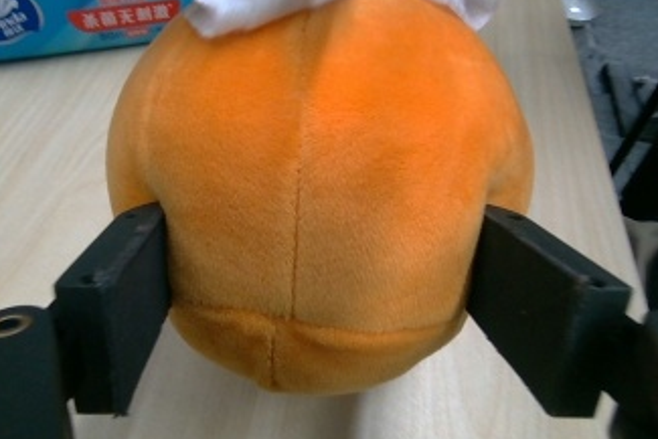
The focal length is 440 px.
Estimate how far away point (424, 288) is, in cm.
7.6
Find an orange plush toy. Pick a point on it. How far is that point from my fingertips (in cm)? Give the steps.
Where the fingertips would meet: at (314, 229), depth ≈ 11.4 cm
Orange plush toy: at (320, 138), depth ≈ 7.2 cm
Ahead = object depth − fingertip depth = 7.2 − 11.4 = -4.2 cm
Right of the fingertips ≈ -0.3 cm
Down from the fingertips ≈ -1.8 cm
Straight-line distance = √(ahead² + right² + down²) = √((-4.2)² + (-0.3)² + (-1.8)²) = 4.6 cm
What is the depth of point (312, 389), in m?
0.082
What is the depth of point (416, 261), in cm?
7.4
